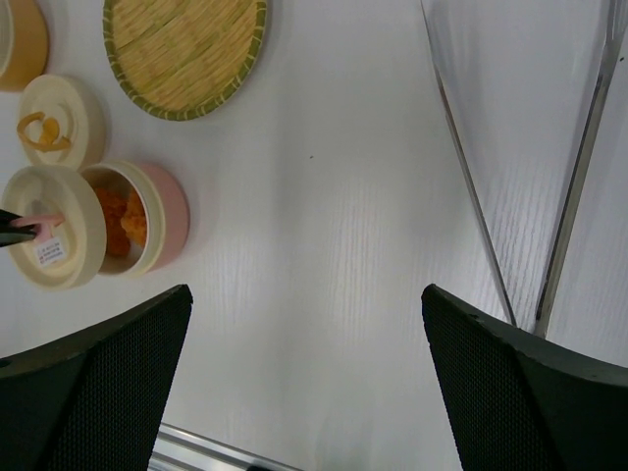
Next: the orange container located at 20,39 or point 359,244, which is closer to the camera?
Point 359,244.
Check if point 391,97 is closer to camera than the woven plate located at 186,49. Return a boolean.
True
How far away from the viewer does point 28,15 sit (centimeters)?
40.5 cm.
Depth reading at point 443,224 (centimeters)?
30.9 cm.
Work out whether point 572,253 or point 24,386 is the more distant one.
Point 572,253.
